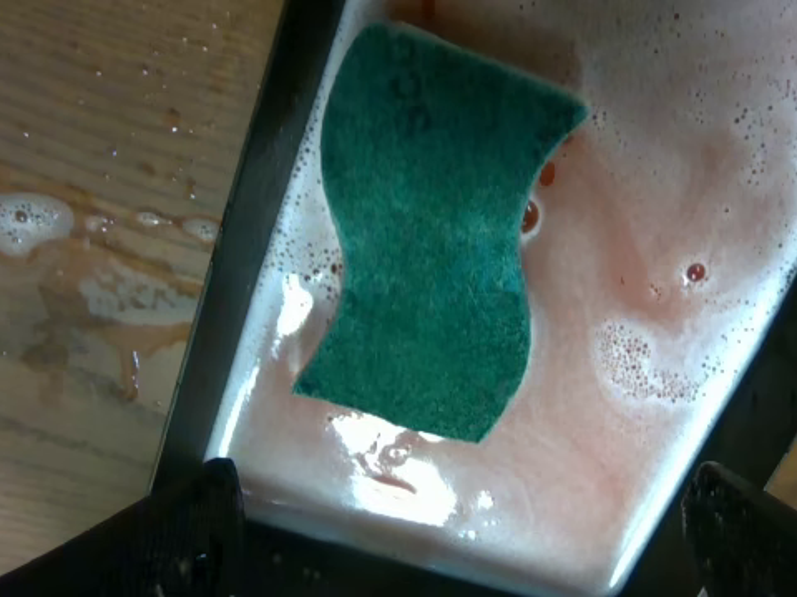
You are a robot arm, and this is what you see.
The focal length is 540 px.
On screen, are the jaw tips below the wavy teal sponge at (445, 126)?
Yes
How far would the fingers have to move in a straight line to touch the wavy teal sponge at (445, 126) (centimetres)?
About 10.4 centimetres
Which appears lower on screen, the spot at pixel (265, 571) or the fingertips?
The spot at pixel (265, 571)
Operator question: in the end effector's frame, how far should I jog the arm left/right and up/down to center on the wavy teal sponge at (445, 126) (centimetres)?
0.5 centimetres to the left, 4.8 centimetres up
